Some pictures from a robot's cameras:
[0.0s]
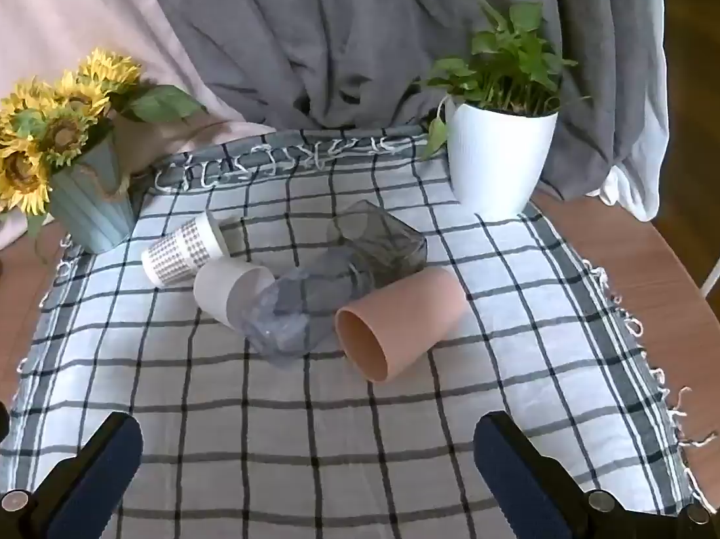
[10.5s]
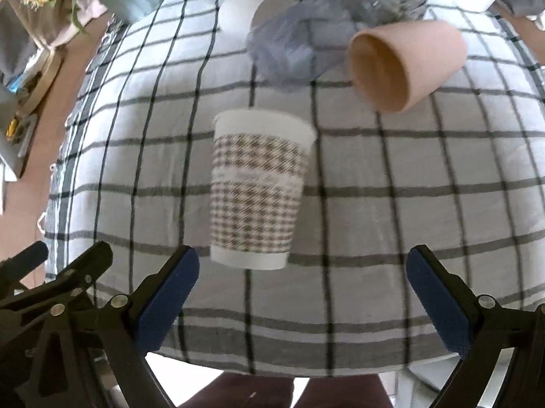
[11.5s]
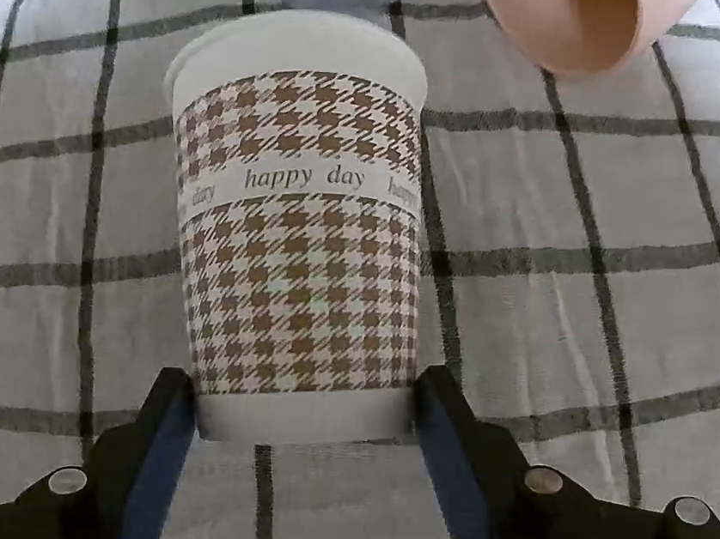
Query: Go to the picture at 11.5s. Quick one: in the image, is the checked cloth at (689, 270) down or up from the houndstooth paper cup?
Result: down
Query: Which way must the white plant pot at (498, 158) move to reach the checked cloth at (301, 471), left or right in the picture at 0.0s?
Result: left
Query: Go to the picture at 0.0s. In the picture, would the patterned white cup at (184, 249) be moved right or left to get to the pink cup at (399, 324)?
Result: right
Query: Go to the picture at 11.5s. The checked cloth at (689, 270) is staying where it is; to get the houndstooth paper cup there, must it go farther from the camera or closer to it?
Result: farther
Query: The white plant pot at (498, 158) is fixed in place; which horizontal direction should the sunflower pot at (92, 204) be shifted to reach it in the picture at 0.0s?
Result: right
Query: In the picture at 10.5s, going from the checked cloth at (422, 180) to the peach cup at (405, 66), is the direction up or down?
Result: up
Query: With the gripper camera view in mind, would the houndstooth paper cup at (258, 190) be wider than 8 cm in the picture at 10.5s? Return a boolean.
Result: False
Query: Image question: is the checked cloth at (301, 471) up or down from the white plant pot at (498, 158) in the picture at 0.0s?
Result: down
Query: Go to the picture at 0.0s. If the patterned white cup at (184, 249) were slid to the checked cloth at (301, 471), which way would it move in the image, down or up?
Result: down
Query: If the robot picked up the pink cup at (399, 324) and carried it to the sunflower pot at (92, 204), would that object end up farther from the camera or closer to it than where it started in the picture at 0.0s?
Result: farther
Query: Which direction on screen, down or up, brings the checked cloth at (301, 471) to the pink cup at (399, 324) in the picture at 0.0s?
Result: up
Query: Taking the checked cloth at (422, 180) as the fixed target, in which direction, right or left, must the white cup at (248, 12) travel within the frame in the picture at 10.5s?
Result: right
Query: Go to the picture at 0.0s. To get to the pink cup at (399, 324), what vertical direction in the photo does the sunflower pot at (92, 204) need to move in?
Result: down
